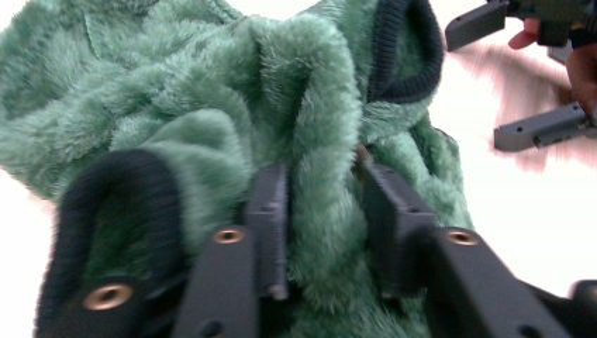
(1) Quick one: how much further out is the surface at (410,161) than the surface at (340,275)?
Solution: By about 2.4 cm.
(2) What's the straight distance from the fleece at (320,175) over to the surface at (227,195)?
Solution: Close to 2.9 cm.
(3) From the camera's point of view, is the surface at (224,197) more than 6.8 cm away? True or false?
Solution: true
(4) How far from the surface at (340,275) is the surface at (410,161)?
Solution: roughly 5.0 cm
